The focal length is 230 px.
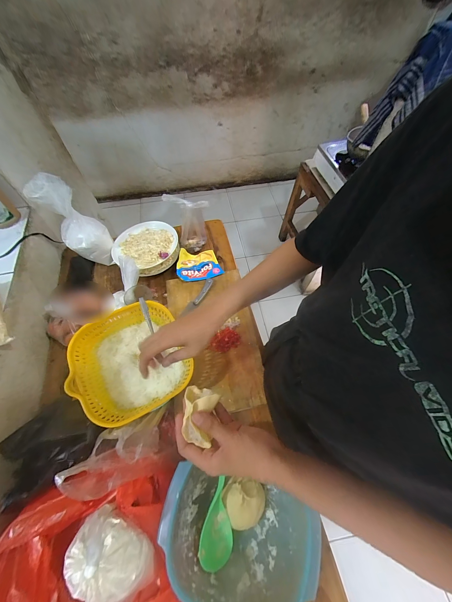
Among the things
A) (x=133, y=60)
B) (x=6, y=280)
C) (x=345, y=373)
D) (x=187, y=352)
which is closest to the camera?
(x=345, y=373)

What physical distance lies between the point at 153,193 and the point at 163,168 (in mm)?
315

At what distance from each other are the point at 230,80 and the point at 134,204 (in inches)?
42.63

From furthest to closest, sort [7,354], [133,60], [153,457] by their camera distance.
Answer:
[133,60] > [7,354] > [153,457]

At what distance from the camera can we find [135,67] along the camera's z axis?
1.411 m

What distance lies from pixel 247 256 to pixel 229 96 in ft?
3.421

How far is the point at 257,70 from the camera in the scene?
1.318m

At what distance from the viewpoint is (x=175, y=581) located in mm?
350

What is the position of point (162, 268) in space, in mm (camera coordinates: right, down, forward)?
(-198, -102, 730)

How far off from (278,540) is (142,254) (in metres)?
0.740

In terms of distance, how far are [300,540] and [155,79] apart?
200.8 cm

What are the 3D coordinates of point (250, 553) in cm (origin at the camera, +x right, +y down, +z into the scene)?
(4.4, 45.8, 42.2)

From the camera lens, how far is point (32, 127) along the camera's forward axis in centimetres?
76.7

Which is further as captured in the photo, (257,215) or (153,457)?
(257,215)

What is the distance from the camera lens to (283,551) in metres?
0.399

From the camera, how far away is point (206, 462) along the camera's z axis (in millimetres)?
294

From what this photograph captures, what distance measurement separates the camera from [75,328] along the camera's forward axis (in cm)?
63.3

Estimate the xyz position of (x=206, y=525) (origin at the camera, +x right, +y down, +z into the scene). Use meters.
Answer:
(-0.035, 0.408, 0.423)

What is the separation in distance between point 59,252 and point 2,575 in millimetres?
777

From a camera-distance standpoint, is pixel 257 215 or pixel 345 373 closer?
pixel 345 373

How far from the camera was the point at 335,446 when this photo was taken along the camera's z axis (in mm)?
271

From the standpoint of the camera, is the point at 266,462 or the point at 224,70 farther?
the point at 224,70

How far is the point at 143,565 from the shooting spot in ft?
1.190
